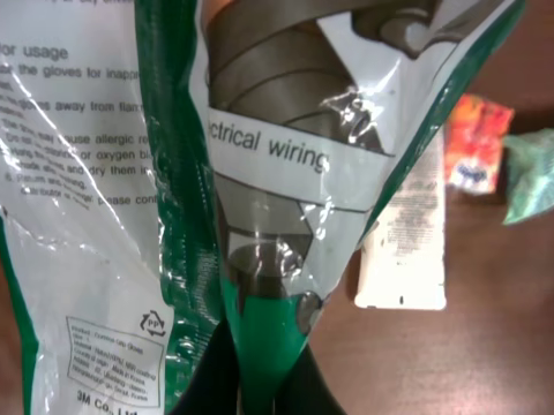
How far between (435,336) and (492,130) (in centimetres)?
18.3

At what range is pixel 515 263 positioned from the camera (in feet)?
1.156

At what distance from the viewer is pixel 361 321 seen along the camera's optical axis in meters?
0.331

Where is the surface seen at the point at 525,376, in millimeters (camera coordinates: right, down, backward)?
(222, 152, -350)

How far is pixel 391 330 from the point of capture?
0.335m

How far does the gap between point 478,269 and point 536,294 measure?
0.060 metres

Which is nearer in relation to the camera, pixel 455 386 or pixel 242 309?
pixel 242 309

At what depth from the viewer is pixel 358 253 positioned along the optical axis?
33.4 centimetres

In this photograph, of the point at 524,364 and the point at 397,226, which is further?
the point at 524,364

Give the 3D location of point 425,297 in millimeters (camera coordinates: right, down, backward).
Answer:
(122, 75, -320)

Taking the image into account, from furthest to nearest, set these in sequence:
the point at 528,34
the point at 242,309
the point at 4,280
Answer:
the point at 528,34 > the point at 4,280 > the point at 242,309

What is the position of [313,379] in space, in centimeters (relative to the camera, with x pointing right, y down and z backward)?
(0.6, 3.0, -6.6)

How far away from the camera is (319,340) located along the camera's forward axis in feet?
1.069

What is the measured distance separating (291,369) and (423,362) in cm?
31.5

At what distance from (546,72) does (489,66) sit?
2.17 inches

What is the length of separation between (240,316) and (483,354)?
353 millimetres

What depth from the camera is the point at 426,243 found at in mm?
312

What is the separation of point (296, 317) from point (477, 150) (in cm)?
30.9

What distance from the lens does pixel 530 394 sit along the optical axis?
0.350m

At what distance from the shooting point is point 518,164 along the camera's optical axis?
321 mm

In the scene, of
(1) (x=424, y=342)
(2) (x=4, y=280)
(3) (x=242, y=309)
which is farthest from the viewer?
(1) (x=424, y=342)

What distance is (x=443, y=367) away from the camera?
340 mm

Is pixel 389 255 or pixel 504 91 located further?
pixel 504 91
